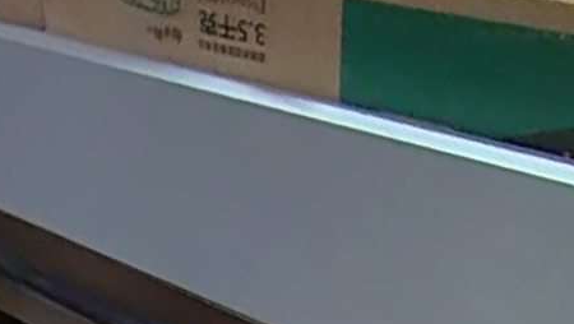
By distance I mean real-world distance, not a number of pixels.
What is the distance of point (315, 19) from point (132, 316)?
26.3 centimetres

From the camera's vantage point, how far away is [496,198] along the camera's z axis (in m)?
0.42

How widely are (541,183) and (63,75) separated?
1.315ft

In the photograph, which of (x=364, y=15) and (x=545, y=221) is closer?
(x=545, y=221)

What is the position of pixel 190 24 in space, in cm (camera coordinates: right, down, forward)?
(-6.0, -8.5, 53.5)

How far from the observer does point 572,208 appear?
39.7cm

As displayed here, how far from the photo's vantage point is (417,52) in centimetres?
45.2

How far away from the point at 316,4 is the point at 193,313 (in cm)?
22.7

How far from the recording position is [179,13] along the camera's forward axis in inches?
21.21

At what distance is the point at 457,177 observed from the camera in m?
0.42

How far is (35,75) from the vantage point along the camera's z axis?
26.79 inches

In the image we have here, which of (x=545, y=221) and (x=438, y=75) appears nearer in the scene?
(x=545, y=221)

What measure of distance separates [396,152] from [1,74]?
395 mm

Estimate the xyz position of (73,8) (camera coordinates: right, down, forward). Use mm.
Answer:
(-147, -105, 590)

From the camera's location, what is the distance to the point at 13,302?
0.70 m

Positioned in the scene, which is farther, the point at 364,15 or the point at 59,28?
the point at 59,28

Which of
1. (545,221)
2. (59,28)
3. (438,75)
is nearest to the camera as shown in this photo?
(545,221)

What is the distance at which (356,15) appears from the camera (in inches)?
18.40

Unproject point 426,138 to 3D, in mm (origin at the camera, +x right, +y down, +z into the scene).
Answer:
(69, -12, 426)

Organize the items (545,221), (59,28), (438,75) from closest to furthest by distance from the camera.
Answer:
(545,221) → (438,75) → (59,28)

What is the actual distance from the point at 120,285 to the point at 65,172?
12.8 cm

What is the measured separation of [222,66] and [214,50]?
1.1cm

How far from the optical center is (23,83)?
0.69 m
